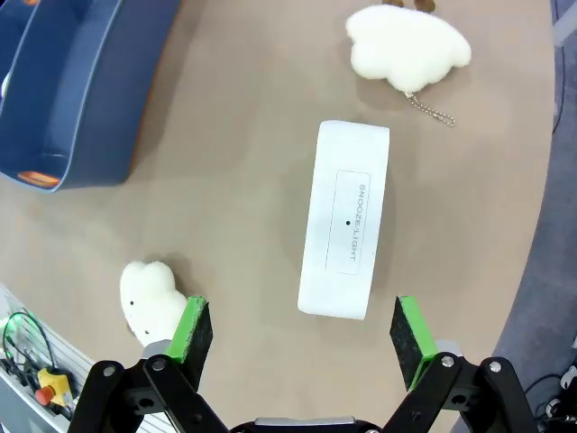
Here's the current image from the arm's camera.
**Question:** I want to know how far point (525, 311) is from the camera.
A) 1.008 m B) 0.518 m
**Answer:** A

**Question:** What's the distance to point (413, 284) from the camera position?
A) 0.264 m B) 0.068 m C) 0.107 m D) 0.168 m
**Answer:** A

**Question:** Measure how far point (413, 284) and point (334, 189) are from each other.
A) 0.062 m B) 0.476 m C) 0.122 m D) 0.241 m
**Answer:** C

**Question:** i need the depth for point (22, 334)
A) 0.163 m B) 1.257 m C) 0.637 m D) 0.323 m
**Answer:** C

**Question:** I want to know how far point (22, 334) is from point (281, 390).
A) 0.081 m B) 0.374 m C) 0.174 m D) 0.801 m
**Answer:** D

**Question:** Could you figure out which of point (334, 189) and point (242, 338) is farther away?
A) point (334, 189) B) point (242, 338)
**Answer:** B

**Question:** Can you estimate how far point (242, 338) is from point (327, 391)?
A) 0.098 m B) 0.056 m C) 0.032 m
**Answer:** A

